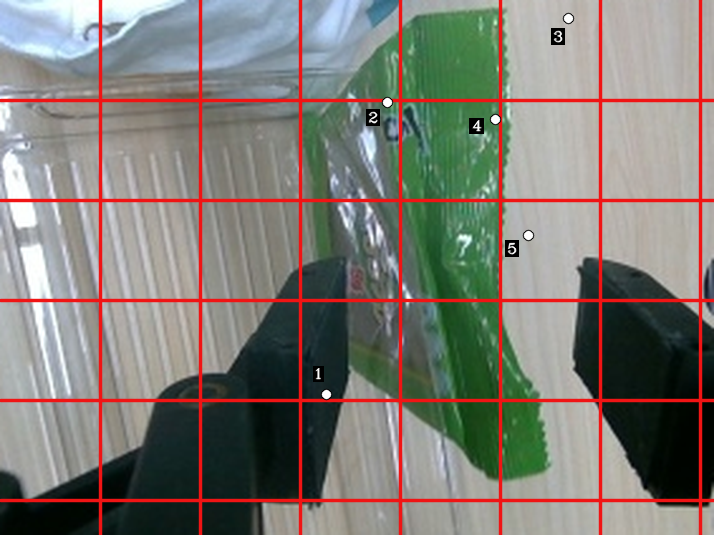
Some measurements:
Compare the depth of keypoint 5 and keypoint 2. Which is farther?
keypoint 5

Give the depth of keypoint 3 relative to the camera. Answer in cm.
29 cm

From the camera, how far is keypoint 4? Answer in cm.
13 cm

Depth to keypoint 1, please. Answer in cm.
8 cm

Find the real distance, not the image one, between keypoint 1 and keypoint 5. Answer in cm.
24 cm

